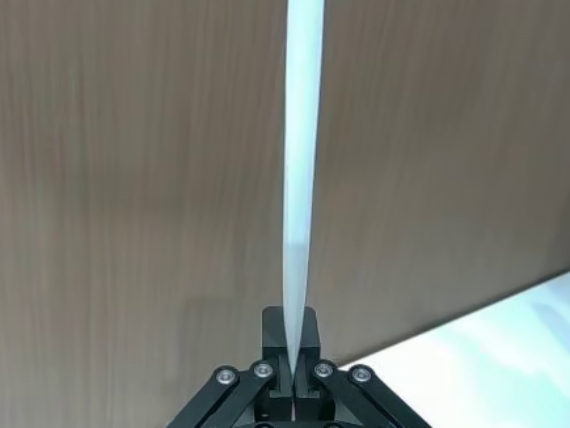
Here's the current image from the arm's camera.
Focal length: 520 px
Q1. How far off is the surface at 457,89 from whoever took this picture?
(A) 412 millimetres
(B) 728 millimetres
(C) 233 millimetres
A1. A

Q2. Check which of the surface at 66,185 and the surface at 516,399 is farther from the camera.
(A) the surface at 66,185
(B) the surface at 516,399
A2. B

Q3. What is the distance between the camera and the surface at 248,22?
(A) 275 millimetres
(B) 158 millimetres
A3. A

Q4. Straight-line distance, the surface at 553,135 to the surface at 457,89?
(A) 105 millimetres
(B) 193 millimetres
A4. B

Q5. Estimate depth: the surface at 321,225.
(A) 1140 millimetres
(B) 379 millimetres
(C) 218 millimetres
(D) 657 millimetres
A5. B

